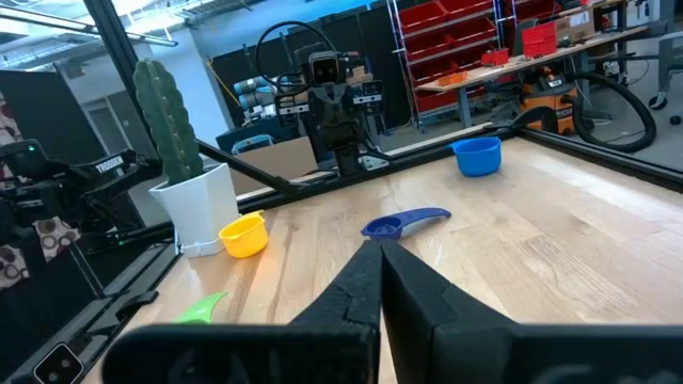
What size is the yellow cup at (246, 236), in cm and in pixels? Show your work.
True span ≈ 7.0 cm
Opposite edges: (225, 247), (264, 227)
Apparent span = √((264 − 225)² + (247 − 227)²) = 44 px
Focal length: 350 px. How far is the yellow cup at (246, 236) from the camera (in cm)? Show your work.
Depth = focal length × true span ÷ apparent span = 350 × 7.0 ÷ 44 = 55.7 cm
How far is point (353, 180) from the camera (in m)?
0.744
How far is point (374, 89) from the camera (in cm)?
58.2
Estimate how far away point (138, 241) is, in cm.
77.8
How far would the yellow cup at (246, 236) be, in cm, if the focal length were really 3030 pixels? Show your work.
Depth = focal length × true span ÷ apparent span = 3030 × 7.0 ÷ 44 = 482.0 cm
